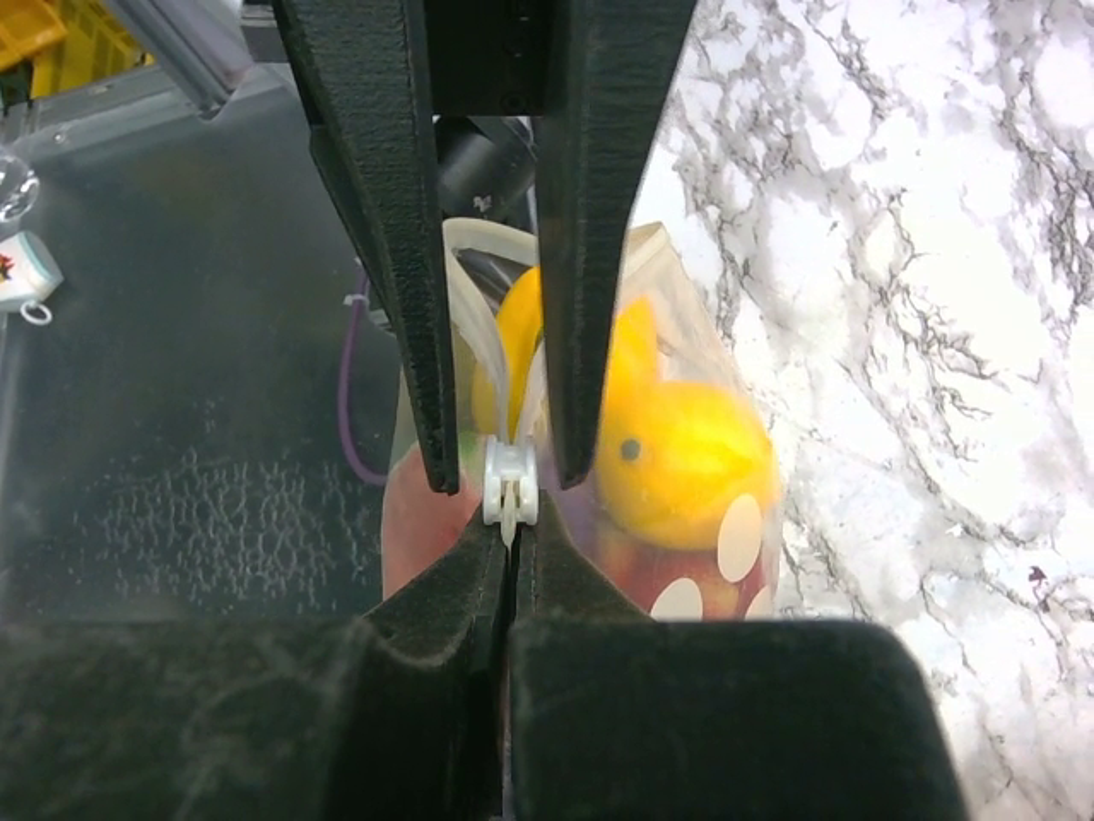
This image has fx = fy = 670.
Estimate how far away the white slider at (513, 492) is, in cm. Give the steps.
Real size: about 1.1 cm
Edges: (482, 492), (537, 492)
Apparent size = 537 - 482 = 55 px
Distance from the camera = focal length * real size / apparent size = 670 * 1.1 / 55 = 13.4 cm
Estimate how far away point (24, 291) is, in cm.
57.7
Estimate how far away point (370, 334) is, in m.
0.517
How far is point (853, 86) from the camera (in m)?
0.504
